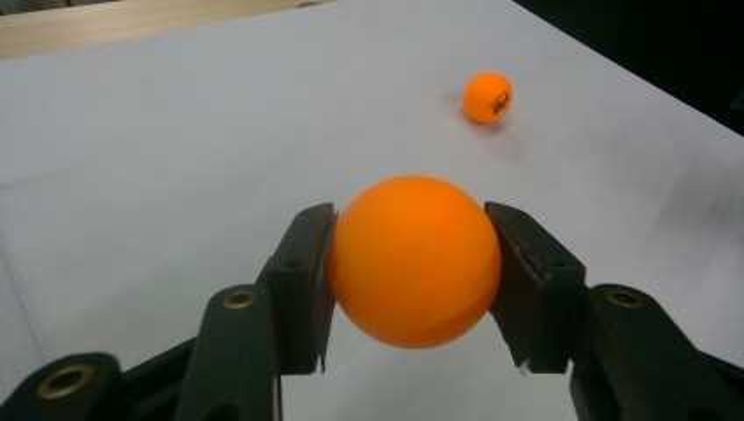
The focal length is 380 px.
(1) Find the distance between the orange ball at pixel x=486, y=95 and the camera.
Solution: Roughly 0.300m.
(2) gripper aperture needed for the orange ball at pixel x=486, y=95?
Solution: Roughly 0.037m.
